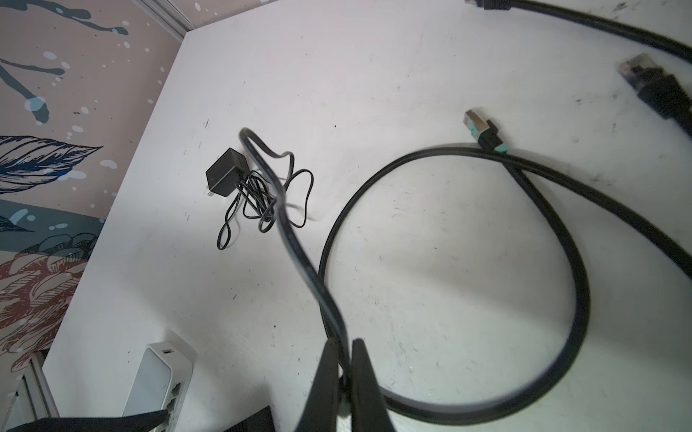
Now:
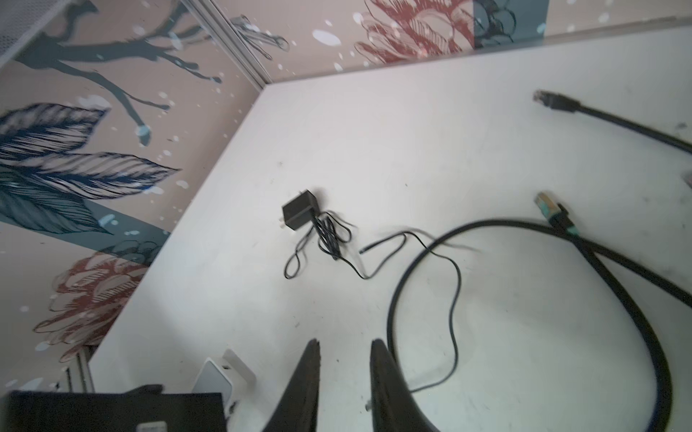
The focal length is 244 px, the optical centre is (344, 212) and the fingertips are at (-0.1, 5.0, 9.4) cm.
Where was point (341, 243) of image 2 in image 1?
[273, 201]
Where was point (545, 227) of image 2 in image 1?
[474, 150]
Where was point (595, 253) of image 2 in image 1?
[523, 171]
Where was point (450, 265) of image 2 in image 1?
[380, 209]
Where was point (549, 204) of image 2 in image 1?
[477, 123]
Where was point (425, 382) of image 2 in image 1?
[358, 334]
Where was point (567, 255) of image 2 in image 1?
[495, 177]
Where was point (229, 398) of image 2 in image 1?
[169, 383]
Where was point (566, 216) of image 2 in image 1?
[495, 133]
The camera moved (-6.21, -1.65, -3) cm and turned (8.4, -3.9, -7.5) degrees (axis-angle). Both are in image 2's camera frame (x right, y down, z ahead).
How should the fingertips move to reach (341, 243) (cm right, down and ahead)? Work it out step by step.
Same point in image 1: (273, 201)
Lens distortion: small
With the camera's turn undone = (273, 201) rotated by (-8.4, 3.9, 7.5) degrees = (290, 229)
Disparity in x = 290 - 341 = -51 px
Pixels from centre = 290 - 344 = -54 px
Depth = (focal length * move right - pixels from centre * move ahead) / disparity = (244 * (-6.21) - (-54) * (-3)) / (-51) = (-1515.24 - 162) / (-51) = -1677.24 / (-51) = 32.9 cm
Right of the camera ~ -0.4 cm
Down from the camera ~ 3.9 cm
Offset = (right, down, depth) - fingertips = (-0.4, 3.9, 32.9) - (-0.1, 5.0, 9.4) = (-0.3, -1.1, 23.5) cm
Between the fingers? no
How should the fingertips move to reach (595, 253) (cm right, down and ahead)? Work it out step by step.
Same point in image 1: (523, 171)
Lens distortion: small
With the camera's turn undone = (523, 171) rotated by (-8.4, 3.9, 7.5) degrees = (550, 232)
Disparity in x = 550 - 595 = -45 px
Pixels from centre = 550 - 344 = 206 px
Depth = (focal length * move right - pixels from centre * move ahead) / disparity = (244 * (-6.21) - 206 * (-3)) / (-45) = (-1515.24 - (-618)) / (-45) = -897.24 / (-45) = 19.9 cm
Right of the camera ~ 20.7 cm
Down from the camera ~ 3.2 cm
Offset = (right, down, depth) - fingertips = (20.7, 3.2, 19.9) - (-0.1, 5.0, 9.4) = (20.8, -1.8, 10.5) cm
Between the fingers? no
